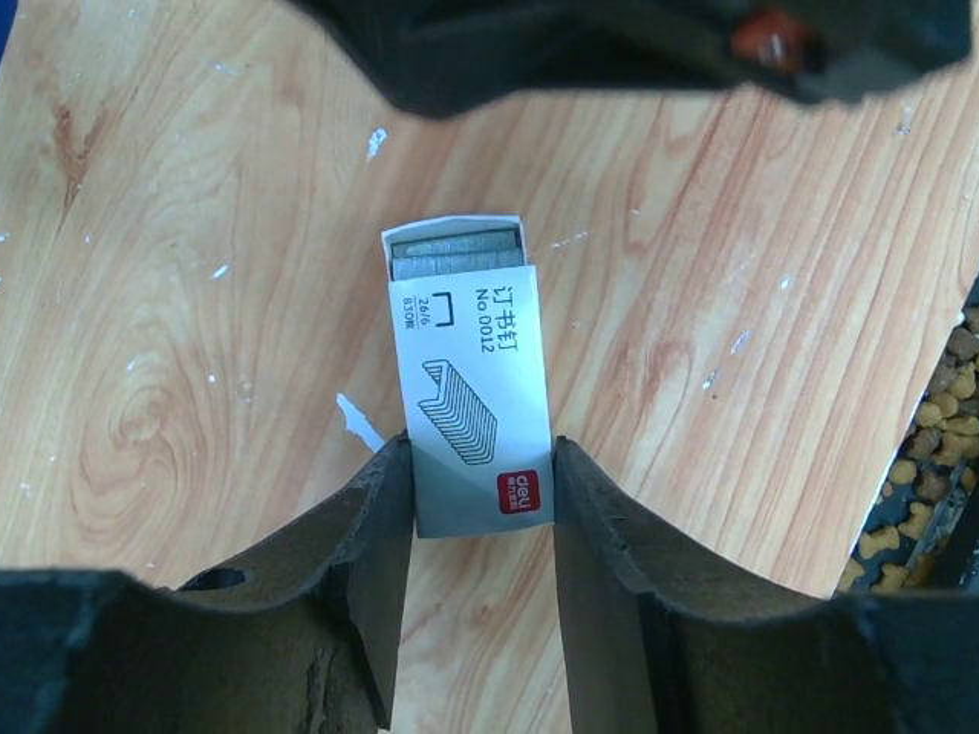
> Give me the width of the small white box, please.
2.9cm
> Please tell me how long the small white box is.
6.5cm
